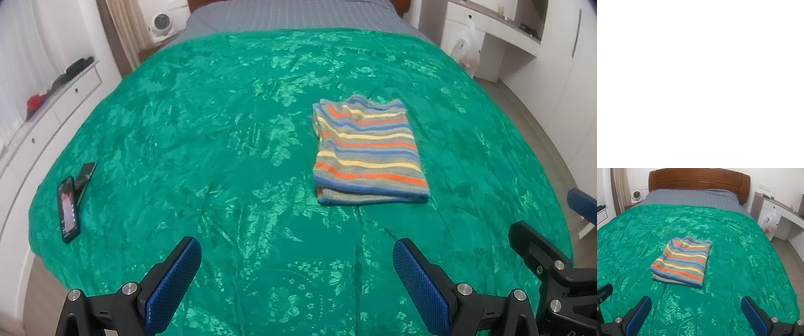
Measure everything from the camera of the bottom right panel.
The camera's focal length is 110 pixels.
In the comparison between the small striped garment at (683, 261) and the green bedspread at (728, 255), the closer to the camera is the small striped garment.
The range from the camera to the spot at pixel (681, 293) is 317 mm.
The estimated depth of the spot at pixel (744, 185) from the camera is 1476 mm.
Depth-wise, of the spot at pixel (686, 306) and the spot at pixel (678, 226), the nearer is the spot at pixel (686, 306).
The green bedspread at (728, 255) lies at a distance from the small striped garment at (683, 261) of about 221 mm.
